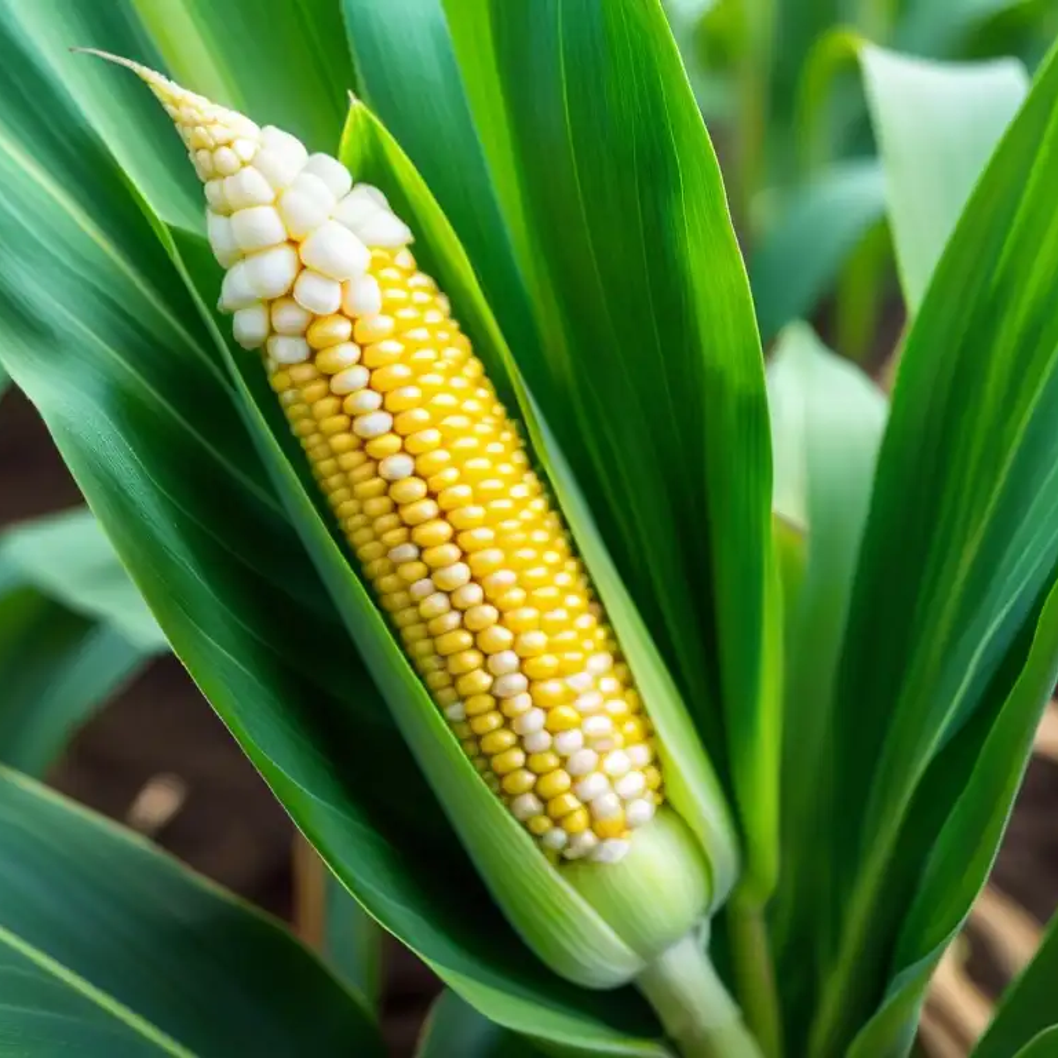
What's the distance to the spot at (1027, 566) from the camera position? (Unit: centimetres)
45.0 cm, roughly.
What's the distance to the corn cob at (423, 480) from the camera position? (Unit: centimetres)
43.8 cm, roughly.
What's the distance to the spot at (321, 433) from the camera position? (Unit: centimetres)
43.8 cm, roughly.
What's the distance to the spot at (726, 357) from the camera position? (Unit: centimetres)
45.2 cm, roughly.
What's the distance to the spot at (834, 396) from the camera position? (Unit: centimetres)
62.0 cm, roughly.
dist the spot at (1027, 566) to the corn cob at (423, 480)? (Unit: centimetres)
It comes to 14.8 cm.
